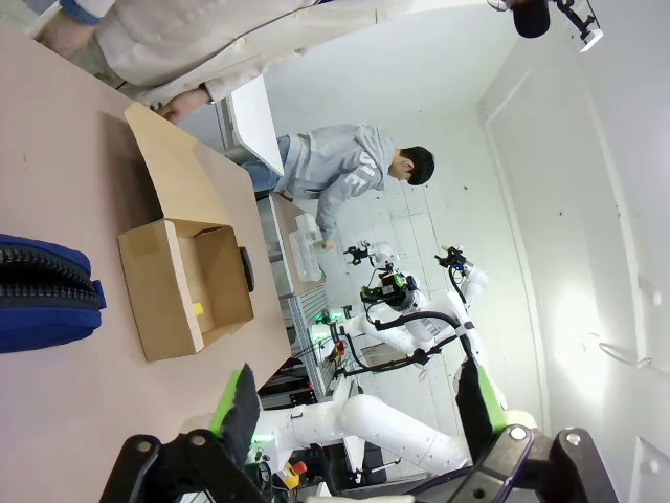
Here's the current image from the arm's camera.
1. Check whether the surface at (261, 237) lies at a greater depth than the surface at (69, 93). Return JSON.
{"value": true}
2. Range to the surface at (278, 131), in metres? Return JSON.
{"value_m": 3.01}
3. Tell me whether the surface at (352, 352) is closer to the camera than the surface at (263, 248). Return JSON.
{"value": false}
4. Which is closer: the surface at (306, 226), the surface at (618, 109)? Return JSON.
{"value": "surface at (618, 109)"}
